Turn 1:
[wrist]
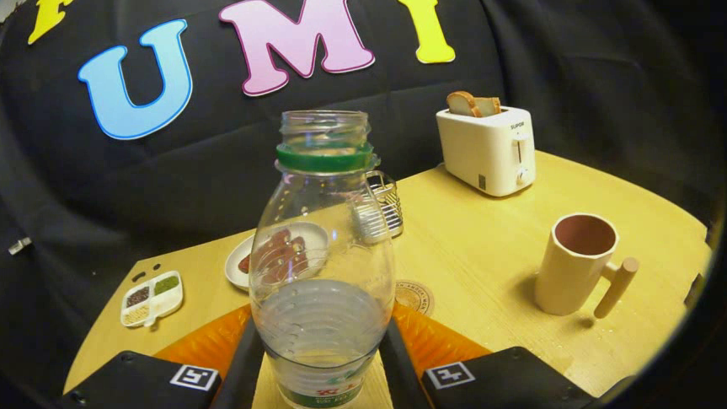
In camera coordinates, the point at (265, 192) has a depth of 63.7 centimeters.
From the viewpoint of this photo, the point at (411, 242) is 45.0 centimeters away.
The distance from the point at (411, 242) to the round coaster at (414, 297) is 14.2 centimeters.
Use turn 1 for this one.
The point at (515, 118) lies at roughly 42.3 centimeters from the camera.
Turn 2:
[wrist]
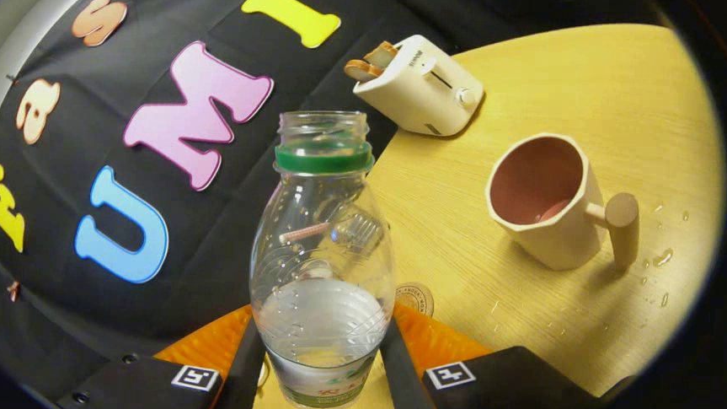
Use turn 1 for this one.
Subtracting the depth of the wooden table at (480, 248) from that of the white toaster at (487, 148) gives 7.6 centimeters.
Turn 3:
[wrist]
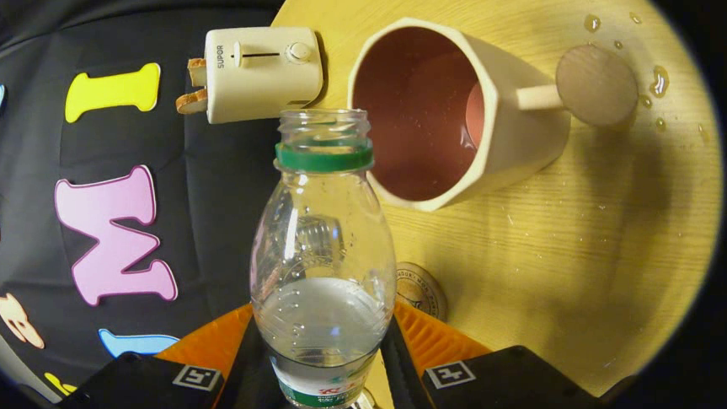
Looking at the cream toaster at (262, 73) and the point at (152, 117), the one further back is the point at (152, 117).
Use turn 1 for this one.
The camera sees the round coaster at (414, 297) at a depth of 32.3 centimeters.
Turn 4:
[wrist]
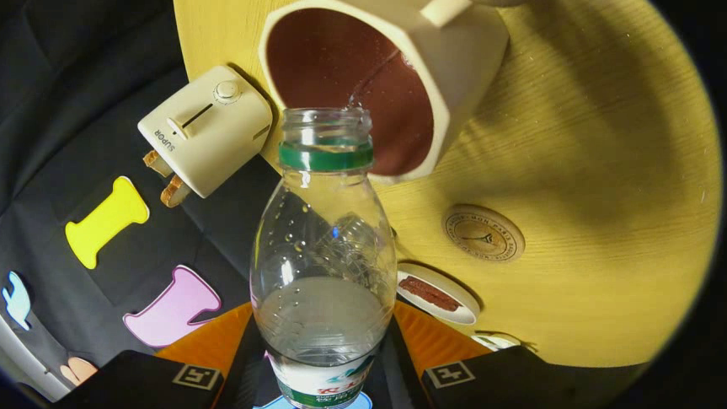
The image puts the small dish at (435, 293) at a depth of 39.6 centimeters.
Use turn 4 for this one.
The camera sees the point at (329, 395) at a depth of 11.0 centimeters.
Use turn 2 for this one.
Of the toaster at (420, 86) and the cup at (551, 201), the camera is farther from the toaster.
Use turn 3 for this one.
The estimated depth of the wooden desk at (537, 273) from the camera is 16.1 centimeters.
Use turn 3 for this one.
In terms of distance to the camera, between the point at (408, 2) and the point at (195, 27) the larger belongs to the point at (195, 27).
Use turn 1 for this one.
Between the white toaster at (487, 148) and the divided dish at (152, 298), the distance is 67.9 centimeters.
